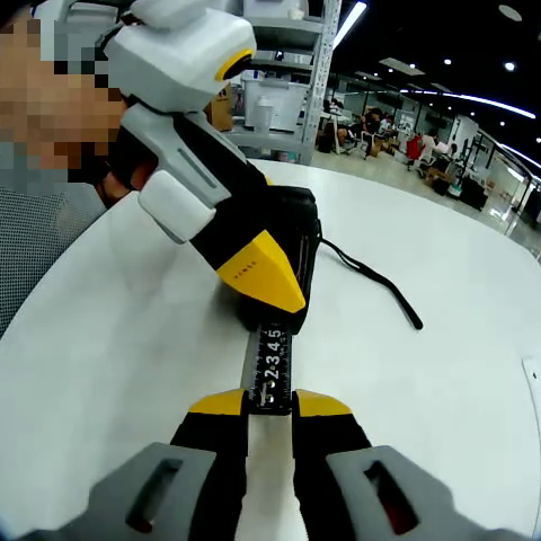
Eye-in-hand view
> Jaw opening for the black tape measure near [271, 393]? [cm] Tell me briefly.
Around 2.0cm, I'd say.
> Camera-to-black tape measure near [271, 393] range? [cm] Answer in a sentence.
It's roughly 11.7cm from the lens.
